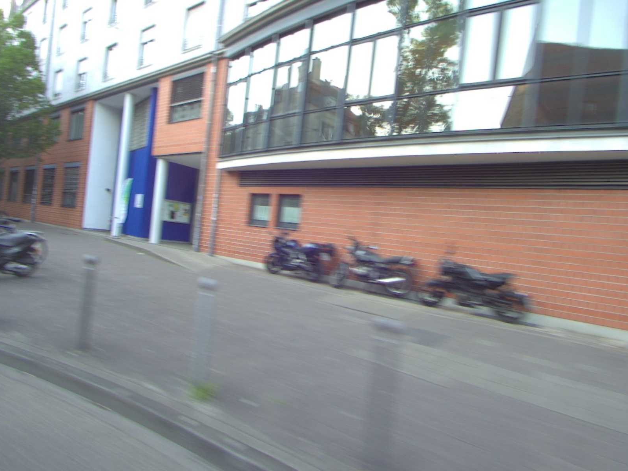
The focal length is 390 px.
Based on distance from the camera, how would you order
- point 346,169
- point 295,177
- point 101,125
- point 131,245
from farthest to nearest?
1. point 101,125
2. point 131,245
3. point 295,177
4. point 346,169

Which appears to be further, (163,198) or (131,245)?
(163,198)

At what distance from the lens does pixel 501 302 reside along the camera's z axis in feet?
23.8

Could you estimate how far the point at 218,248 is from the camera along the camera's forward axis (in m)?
13.6

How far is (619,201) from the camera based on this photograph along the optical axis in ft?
23.2

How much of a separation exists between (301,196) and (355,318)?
5.76 metres

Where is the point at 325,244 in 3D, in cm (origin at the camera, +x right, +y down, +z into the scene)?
(32, 24, 1079)

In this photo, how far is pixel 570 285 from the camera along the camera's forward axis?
24.2 feet

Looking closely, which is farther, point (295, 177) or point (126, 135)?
point (126, 135)

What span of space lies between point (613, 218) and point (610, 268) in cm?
85

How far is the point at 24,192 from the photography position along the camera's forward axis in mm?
27134

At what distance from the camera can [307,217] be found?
11.2m

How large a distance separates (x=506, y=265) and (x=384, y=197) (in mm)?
3176

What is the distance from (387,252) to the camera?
31.7ft

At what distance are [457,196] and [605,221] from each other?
105 inches

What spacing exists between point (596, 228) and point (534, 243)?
1.00 meters

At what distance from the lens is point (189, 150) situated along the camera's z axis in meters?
15.0

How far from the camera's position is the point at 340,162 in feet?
32.9

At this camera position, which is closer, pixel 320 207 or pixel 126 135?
pixel 320 207

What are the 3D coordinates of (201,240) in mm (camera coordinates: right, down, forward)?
(-4157, 173, 14163)

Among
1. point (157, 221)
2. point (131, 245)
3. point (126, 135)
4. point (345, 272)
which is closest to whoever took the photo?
point (345, 272)

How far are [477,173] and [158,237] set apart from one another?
43.4 feet

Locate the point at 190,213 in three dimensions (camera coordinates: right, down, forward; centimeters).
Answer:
(-616, -104, 1917)
